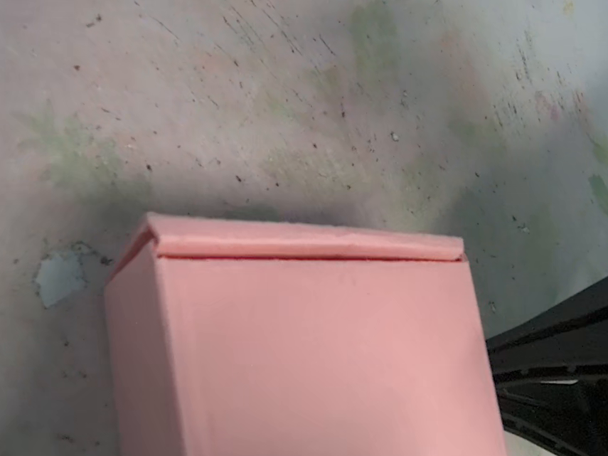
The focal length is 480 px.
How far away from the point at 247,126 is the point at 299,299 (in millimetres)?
81

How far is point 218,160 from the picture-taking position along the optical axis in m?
0.165

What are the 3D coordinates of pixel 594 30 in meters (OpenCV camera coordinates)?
(0.257, -0.159, 0.426)

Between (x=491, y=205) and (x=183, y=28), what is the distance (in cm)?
16.6

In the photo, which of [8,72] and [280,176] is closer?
[8,72]

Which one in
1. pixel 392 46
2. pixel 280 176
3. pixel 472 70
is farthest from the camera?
pixel 472 70

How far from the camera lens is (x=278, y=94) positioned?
0.621ft

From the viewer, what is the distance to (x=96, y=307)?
130 millimetres

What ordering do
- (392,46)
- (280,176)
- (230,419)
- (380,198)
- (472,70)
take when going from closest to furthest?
(230,419) → (280,176) → (380,198) → (392,46) → (472,70)

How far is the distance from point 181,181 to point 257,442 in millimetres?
85

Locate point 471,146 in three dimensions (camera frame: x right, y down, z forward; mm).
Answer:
(90, -39, 256)

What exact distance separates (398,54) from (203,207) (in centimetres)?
13.5

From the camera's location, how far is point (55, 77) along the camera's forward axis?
14.5 centimetres

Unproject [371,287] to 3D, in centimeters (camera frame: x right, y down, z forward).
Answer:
(1.8, 1.6, 12.7)

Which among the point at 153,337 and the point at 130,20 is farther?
the point at 130,20

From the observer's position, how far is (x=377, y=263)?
0.431 feet

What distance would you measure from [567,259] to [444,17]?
0.151 metres

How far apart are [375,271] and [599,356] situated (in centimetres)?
7.9

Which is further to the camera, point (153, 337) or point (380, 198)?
point (380, 198)

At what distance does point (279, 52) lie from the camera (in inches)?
7.74

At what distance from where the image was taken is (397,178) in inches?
8.43

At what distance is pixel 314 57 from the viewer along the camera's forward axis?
0.207 metres

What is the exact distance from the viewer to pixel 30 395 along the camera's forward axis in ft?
0.378
